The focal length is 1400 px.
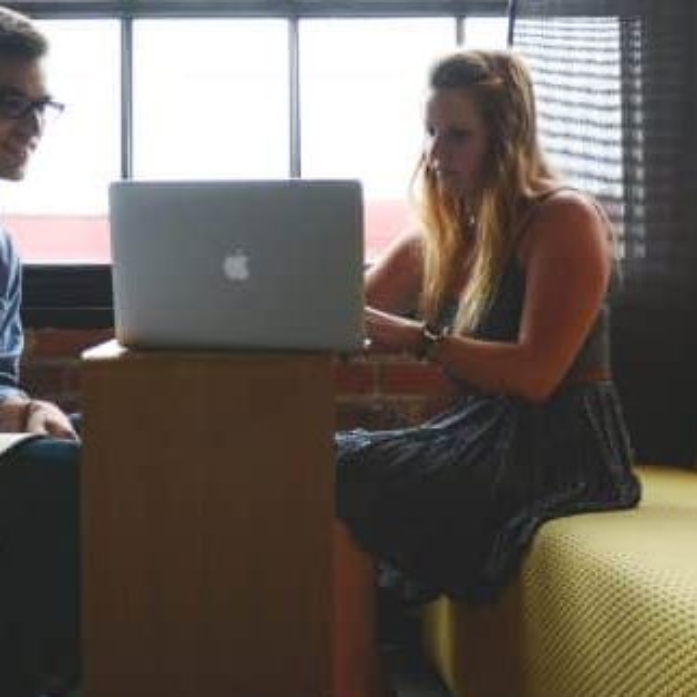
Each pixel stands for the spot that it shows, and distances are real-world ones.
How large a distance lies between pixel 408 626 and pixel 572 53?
1.23 m

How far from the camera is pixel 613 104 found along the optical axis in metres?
2.83

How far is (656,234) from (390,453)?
2.79 ft

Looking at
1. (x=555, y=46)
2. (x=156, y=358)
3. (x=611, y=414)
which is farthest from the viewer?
(x=555, y=46)

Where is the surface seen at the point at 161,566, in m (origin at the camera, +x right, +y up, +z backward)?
(-0.26, -0.30, -1.96)

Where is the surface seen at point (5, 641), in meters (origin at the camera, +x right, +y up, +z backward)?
(-0.54, -0.46, -2.18)

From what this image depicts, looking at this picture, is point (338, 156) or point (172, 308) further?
point (338, 156)

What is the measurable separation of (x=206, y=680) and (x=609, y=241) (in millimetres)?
963

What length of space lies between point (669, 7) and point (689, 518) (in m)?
1.17

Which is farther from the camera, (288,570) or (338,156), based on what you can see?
(338,156)

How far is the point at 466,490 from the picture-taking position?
7.20ft

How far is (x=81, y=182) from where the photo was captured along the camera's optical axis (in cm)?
310

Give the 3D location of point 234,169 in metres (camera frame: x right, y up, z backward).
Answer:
(-0.26, 0.40, -3.13)

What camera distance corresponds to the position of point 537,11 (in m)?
2.84

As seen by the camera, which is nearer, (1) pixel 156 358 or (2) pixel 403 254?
(1) pixel 156 358

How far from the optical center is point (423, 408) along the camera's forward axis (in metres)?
3.01

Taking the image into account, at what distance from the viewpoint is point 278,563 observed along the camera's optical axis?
198cm

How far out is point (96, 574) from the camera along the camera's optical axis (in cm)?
195

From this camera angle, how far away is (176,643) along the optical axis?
1.97 meters

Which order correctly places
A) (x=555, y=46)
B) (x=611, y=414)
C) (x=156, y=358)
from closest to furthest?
(x=156, y=358) < (x=611, y=414) < (x=555, y=46)

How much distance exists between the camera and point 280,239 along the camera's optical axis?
194cm

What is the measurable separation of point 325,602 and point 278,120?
144 centimetres

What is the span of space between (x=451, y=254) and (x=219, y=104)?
2.89ft
